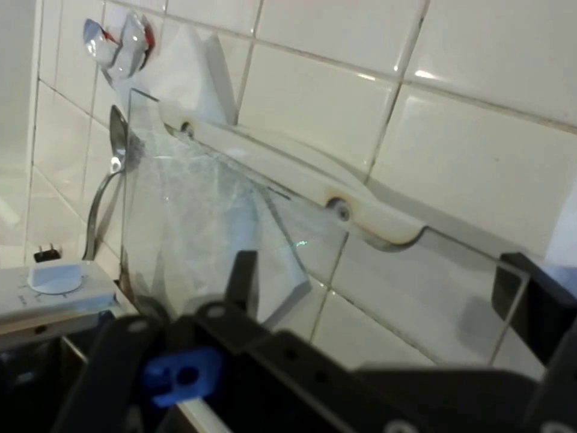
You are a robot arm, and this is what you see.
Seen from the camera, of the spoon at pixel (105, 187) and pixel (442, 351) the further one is the spoon at pixel (105, 187).
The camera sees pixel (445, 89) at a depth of 19.4 cm.
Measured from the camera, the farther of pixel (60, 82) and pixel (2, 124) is pixel (2, 124).
